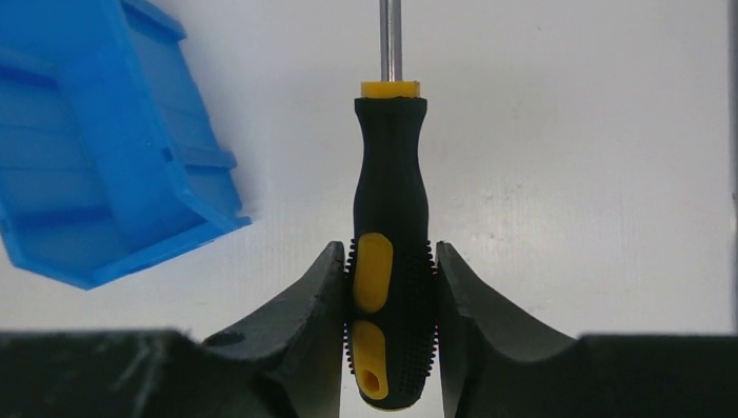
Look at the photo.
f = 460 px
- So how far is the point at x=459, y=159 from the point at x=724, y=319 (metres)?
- 0.29 m
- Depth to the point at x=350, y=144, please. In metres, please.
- 0.43 m
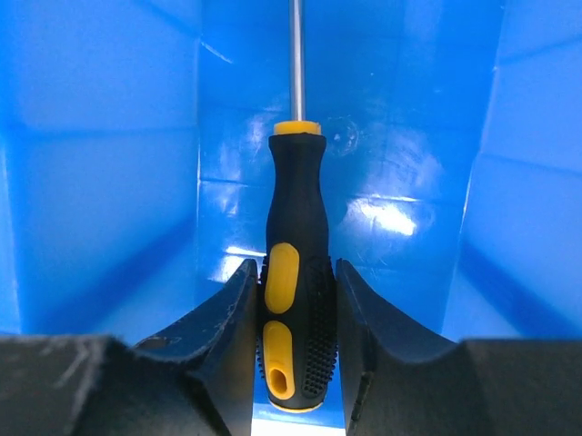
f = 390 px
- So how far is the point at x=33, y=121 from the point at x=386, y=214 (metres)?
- 0.14 m
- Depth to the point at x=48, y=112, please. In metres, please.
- 0.08 m
